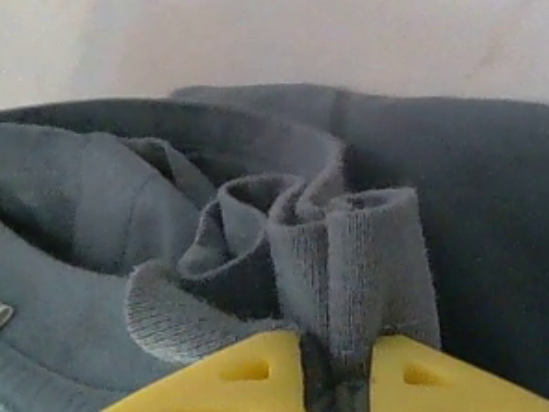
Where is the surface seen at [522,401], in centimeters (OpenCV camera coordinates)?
(2.5, 2.0, 7.5)

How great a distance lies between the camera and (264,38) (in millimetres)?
285

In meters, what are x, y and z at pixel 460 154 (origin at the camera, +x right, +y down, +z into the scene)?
(0.050, -0.014, 0.191)

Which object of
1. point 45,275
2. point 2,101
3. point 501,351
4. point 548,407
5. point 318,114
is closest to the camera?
point 548,407

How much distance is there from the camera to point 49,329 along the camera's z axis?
18.8cm

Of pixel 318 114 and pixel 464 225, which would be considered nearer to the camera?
pixel 464 225

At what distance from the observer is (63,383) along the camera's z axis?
17.7 centimetres

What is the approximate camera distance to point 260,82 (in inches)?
11.23

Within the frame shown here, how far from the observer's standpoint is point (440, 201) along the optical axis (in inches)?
7.58

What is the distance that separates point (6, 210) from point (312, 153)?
92 mm

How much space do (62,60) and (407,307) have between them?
1.323ft

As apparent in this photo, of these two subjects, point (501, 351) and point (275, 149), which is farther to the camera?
point (275, 149)

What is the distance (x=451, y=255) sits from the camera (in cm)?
18.7

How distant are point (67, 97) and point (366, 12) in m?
0.257

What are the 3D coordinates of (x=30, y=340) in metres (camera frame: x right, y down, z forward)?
(-0.060, 0.032, 0.189)

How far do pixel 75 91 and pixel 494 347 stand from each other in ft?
1.068

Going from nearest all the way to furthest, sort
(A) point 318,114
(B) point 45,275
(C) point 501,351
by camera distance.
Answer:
(C) point 501,351 → (B) point 45,275 → (A) point 318,114

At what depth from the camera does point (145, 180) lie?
19.2 cm

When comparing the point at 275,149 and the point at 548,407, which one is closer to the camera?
the point at 548,407

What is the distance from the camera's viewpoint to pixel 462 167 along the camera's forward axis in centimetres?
19.0

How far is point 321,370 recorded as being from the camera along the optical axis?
0.088 metres

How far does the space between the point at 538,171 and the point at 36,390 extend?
0.426ft
